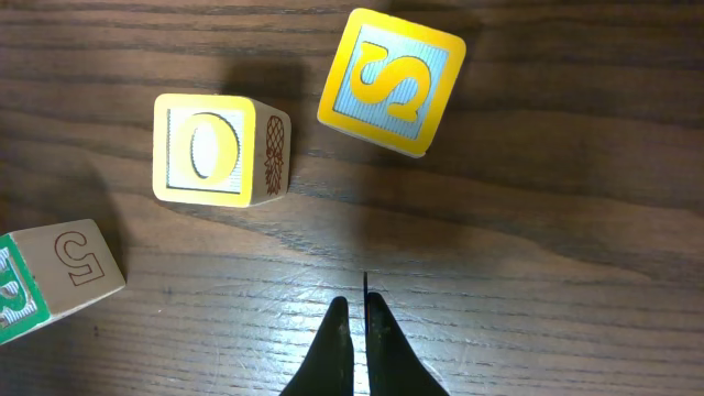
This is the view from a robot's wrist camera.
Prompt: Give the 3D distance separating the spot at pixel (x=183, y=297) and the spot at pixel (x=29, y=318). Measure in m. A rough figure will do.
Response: 0.04 m

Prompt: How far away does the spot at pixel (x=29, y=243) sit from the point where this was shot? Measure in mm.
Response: 112 mm

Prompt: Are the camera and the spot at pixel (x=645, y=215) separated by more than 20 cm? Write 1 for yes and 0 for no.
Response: 0

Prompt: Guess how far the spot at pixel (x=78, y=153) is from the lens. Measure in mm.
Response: 137 mm

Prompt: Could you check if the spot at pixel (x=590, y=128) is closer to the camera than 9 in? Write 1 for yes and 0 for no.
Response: 1

